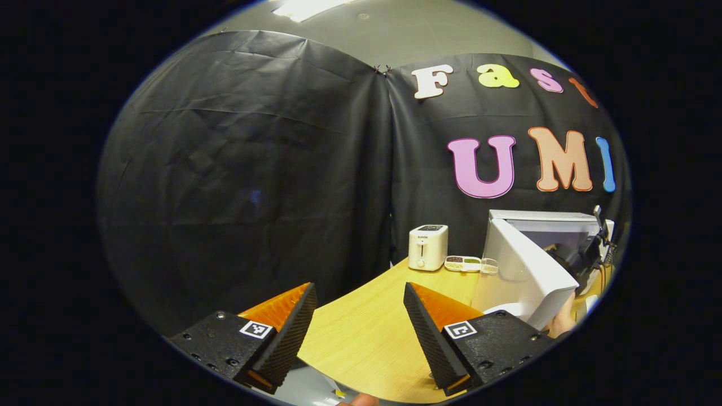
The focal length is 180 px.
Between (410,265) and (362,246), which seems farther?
(362,246)

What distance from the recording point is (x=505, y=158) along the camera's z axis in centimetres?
53.2

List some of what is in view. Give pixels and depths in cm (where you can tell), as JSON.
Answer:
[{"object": "wooden table", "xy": [366, 333], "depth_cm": 26.8}, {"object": "small divided dish", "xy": [465, 263], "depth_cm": 59.0}, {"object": "microwave", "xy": [541, 217]}, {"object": "white toaster", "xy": [427, 247], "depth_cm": 58.8}]

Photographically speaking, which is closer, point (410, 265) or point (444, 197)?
point (410, 265)

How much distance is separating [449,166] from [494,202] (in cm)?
28.1

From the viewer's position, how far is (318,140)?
0.61 m

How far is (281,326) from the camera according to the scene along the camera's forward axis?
68 mm

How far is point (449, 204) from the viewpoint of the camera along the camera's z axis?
2.498ft

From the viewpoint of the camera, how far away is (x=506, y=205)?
0.56 metres

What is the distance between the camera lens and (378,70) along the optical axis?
0.96 metres

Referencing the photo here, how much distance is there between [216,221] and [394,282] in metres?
0.56

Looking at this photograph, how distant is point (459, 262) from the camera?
0.61 m

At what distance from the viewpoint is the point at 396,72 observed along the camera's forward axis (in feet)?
3.06

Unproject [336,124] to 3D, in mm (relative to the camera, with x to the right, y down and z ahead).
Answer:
(-96, -380, 665)

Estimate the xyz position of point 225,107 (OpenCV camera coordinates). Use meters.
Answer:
(-0.413, -0.343, 0.358)

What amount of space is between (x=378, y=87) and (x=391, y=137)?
432 mm

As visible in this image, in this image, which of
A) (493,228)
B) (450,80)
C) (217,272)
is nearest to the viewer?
(493,228)

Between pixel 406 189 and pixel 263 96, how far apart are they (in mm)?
787
